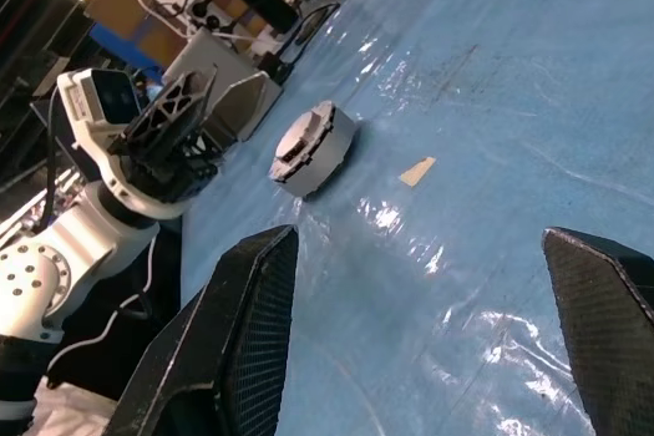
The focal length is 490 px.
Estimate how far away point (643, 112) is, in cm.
21.5
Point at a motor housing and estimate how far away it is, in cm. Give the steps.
Location: (308, 147)
Endpoints: (282, 186), (343, 111)
Span in the image = sqrt((343 - 282)^2 + (186 - 111)^2) = 97 px
Actual span: about 8.7 cm
Distance from the camera = focal length * actual span / span in the image = 490 * 8.7 / 97 = 43.9 cm
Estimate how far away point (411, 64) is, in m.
0.46
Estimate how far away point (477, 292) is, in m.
0.23
